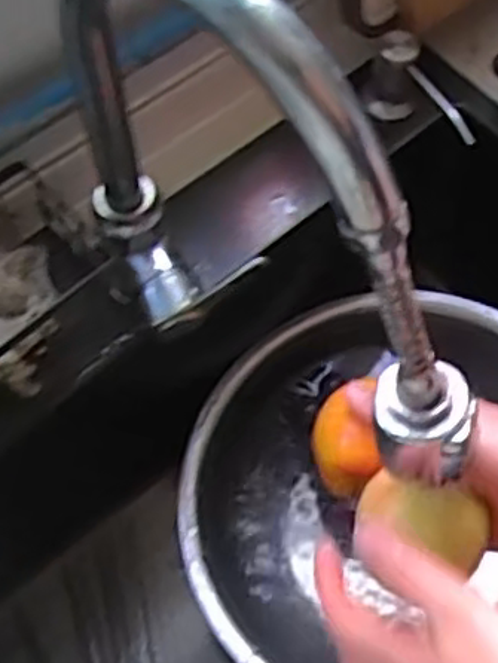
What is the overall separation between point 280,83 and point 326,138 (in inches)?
0.91

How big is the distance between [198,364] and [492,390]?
23.3cm

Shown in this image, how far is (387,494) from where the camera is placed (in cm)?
45.9

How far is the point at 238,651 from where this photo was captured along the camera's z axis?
59.3cm

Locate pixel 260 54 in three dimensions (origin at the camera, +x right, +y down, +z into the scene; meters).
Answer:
(0.004, -0.088, 0.274)

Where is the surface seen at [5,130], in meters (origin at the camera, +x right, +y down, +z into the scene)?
(-0.131, -0.109, 0.478)

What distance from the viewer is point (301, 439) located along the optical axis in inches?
27.75

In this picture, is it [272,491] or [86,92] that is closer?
[86,92]

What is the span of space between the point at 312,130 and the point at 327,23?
1.242 ft

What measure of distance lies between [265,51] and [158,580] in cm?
51.2

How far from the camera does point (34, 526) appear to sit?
0.70 m

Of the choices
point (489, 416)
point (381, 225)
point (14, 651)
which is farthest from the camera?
point (14, 651)

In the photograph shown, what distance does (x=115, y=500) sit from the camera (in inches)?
28.18

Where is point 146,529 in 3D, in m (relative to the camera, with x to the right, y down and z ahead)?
(-0.079, 0.154, 0.712)

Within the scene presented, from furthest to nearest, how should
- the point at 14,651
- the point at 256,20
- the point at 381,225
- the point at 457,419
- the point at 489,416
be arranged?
the point at 14,651, the point at 489,416, the point at 457,419, the point at 381,225, the point at 256,20

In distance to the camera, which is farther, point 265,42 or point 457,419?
point 457,419

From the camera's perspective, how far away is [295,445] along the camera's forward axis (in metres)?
0.70

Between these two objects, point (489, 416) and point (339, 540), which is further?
point (339, 540)

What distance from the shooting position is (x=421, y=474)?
41.7 cm

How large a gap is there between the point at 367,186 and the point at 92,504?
48.6 cm

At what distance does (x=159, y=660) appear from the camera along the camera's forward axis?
0.67 metres

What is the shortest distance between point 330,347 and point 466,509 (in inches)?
10.74

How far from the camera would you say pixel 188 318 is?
50.8 centimetres
